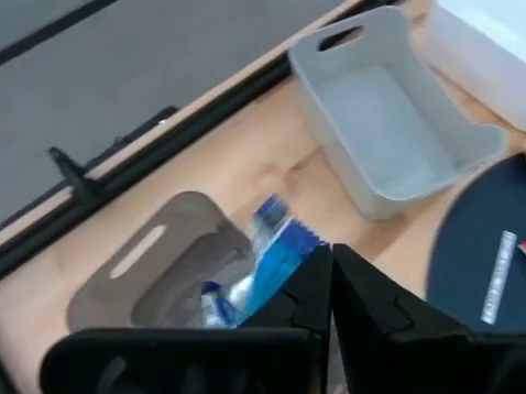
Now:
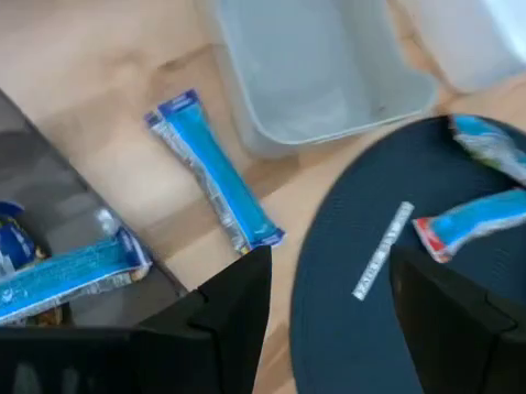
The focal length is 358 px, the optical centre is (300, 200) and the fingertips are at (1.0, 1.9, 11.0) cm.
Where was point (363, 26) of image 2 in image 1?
[430, 105]
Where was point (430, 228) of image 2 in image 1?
out of view
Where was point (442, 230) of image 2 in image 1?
out of view
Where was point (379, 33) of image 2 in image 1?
[444, 106]
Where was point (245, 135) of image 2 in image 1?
[363, 204]
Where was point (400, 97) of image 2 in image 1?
[475, 148]
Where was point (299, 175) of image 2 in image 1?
[406, 230]
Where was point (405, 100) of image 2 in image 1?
[481, 149]
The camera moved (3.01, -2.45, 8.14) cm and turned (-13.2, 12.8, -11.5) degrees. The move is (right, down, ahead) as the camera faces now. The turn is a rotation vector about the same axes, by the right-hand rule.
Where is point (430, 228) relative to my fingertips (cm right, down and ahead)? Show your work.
Match in image 1: out of view, so can't triangulate
Depth by eye ≈ 31.9 cm
Right of the camera = (x − centre x) × depth / focal length = (430 − 300) × 31.9 / 358 = 11.6 cm
Down from the camera = (y − centre y) × depth / focal length = (228 − 200) × 31.9 / 358 = 2.5 cm
Offset = (right, down, depth) − fingertips = (11.6, 2.5, 31.9) − (1.0, 1.9, 11.0) = (10.6, 0.6, 20.9) cm
Between the fingers? no
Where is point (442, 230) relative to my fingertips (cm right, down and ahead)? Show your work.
Match in image 1: out of view, so can't triangulate
Depth by eye ≈ 31.8 cm
Right of the camera = (x − centre x) × depth / focal length = (442 − 300) × 31.8 / 358 = 12.6 cm
Down from the camera = (y − centre y) × depth / focal length = (230 − 200) × 31.8 / 358 = 2.7 cm
Offset = (right, down, depth) − fingertips = (12.6, 2.7, 31.8) − (1.0, 1.9, 11.0) = (11.6, 0.8, 20.8) cm
Between the fingers? no
